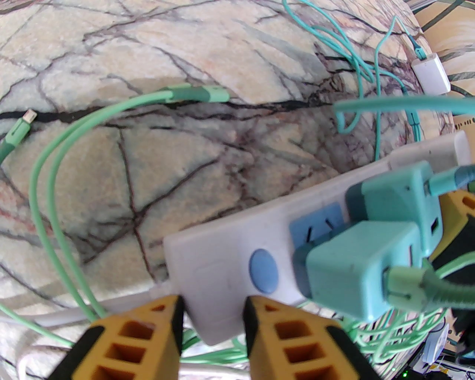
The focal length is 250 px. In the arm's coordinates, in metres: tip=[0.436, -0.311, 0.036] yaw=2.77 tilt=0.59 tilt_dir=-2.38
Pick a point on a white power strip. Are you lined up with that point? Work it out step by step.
White power strip: at (223, 241)
Going straight down, the gripper lands at: (203, 297)
Gap right in the image ≈ 0.008 m
Gap up in the image ≈ 0.024 m
Image right, in the arm's axes = (cos(yaw), sin(yaw)) = (cos(2.77), sin(2.77)) = (-0.932, 0.363)
Image up, in the arm's axes = (-sin(yaw), cos(yaw)) = (-0.363, -0.932)
Move = gap right × image right + gap up × image up = 0.008 × (-0.932, 0.363) + 0.024 × (-0.363, -0.932) = (-0.016, -0.019) m
Goal = tip + move = (0.436, -0.311) + (-0.016, -0.019) = (0.420, -0.330) m
Length of the move = √((-0.016)² + (-0.019)²) = 0.025 m
Lined up (within 0.02 m)? 0.025 ≥ 0.02, so no
